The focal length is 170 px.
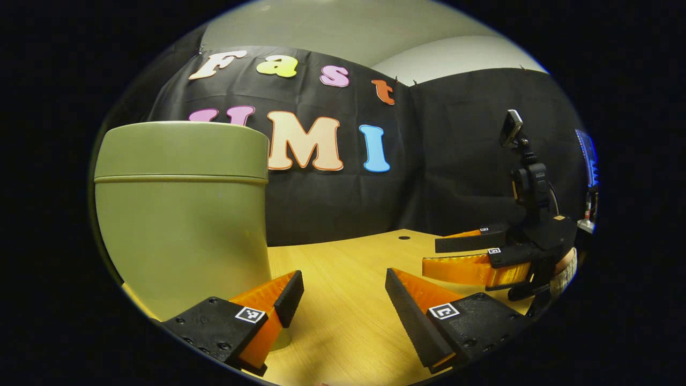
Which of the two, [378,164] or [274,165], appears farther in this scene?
[378,164]

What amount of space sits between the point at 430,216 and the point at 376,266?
1.759 ft

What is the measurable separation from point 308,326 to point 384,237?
24.09 inches

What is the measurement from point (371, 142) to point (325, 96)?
0.352 meters

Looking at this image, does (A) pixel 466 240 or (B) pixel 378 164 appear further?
(B) pixel 378 164

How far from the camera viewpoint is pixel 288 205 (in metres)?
0.635

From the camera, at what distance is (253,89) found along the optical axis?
0.532 metres

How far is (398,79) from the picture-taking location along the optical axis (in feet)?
3.090

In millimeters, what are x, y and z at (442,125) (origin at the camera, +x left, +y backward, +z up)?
(-573, -769, 464)

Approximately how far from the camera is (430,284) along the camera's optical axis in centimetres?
9.9

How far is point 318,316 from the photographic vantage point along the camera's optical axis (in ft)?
0.715

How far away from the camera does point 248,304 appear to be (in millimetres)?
78

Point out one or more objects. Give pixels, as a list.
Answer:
- garbage bin (185, 214)

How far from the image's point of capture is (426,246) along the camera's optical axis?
56.5cm

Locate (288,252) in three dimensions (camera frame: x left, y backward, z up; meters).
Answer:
(0.182, -0.551, -0.213)

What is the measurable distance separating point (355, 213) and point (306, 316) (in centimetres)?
58.6

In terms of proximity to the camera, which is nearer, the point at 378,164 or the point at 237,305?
the point at 237,305

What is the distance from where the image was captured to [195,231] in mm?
91
